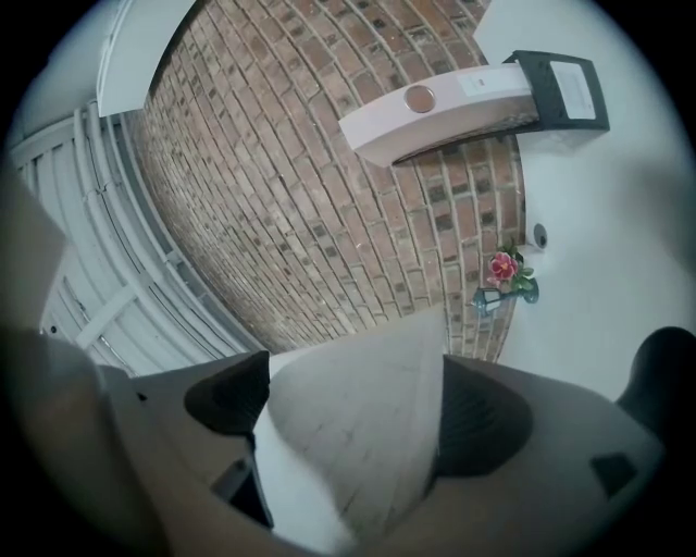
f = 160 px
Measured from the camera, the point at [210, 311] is 1.17 m away.
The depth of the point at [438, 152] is 0.29 m.
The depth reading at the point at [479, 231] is 0.35 m.
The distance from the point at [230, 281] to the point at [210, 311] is 0.61 m.
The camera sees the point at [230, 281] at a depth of 0.88 m.
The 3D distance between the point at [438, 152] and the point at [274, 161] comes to 0.44 m.
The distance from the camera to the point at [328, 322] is 0.80 m.
